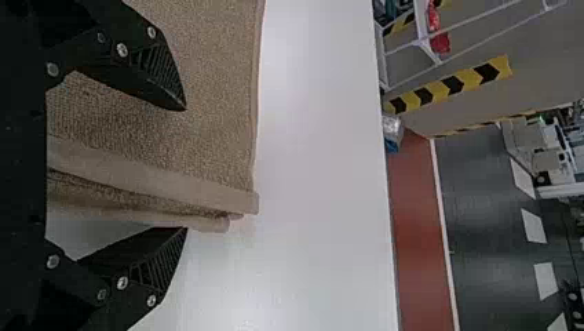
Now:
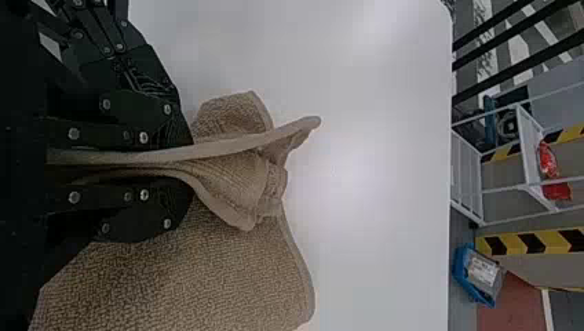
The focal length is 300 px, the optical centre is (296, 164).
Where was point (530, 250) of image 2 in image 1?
[423, 102]
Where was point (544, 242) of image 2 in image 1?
[432, 91]
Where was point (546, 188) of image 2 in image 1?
[432, 41]
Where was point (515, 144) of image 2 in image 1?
[409, 13]
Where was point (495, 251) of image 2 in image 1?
[397, 110]
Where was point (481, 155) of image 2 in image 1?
[383, 29]
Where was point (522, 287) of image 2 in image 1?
[417, 139]
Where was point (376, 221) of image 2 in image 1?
out of view
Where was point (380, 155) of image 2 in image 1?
out of view
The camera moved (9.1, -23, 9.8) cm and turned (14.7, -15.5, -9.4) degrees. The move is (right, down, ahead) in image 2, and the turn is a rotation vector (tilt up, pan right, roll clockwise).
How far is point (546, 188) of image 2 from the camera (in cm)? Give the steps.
Same point in image 1: (432, 41)
Lens distortion: small
Without the rotation = (432, 41) rotated by (-14.7, 15.5, 9.4) degrees = (548, 143)
Parallax in y = 143 − 188 = -45 px
Pixels from centre = 143 − 164 = -21 px
Depth = (focal length × move down − pixels from centre × move ahead) / parallax = (300 × (-23) − (-21) × 9.8) / (-45) = (-6900 − (-205.8)) / (-45) = -6694.2 / (-45) = 148.8 cm
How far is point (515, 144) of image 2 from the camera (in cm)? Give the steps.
Same point in image 1: (409, 13)
Lens distortion: small
Without the rotation = (409, 13) rotated by (-14.7, 15.5, 9.4) degrees = (519, 112)
Parallax in y = 112 − 144 = -32 px
Pixels from centre = 112 − 164 = -52 px
Depth = (focal length × move down − pixels from centre × move ahead) / parallax = (300 × (-23) − (-52) × 9.8) / (-32) = (-6900 − (-509.6)) / (-32) = -6390.4 / (-32) = 199.7 cm
